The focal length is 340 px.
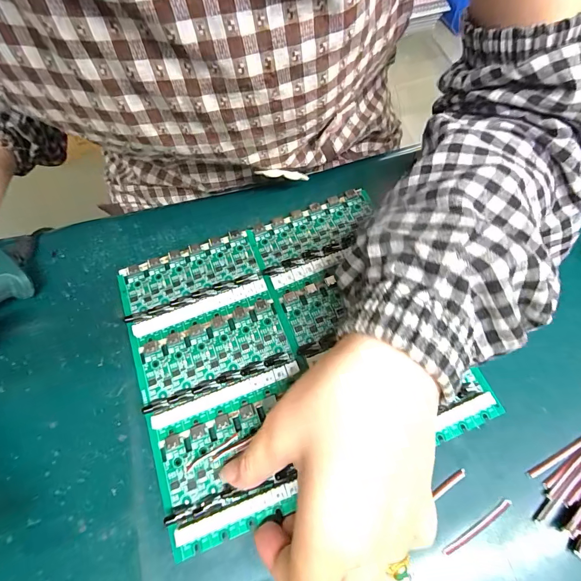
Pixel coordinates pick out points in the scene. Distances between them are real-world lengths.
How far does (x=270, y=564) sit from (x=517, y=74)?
28.0cm

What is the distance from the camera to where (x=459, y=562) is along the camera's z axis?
18.5 cm

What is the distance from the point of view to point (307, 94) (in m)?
0.187

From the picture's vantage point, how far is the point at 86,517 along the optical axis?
0.653ft

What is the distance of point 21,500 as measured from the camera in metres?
0.203

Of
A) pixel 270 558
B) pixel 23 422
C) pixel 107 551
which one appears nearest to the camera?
pixel 270 558

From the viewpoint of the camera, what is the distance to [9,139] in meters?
0.284

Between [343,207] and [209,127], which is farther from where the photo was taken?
[343,207]

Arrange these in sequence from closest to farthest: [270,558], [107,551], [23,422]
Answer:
[270,558]
[107,551]
[23,422]

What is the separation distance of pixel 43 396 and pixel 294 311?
177mm

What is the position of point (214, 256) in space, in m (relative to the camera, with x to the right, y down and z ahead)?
(-0.058, -0.026, 0.260)

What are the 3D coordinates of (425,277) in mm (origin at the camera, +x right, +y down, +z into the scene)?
(59, -6, 150)

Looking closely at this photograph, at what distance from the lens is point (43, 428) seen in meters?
0.219

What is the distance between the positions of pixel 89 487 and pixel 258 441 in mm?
118

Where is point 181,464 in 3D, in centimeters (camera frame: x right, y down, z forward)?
(-6.6, 10.5, 20.6)

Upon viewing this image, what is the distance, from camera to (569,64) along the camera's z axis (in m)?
0.166

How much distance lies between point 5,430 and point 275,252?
0.704 feet

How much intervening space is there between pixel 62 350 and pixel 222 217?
0.151m

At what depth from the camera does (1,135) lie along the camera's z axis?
27.8 centimetres

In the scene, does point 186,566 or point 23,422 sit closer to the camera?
point 186,566

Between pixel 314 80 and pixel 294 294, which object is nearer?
pixel 314 80

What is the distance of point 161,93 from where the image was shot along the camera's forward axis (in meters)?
0.176

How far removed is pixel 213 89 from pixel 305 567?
0.225 meters
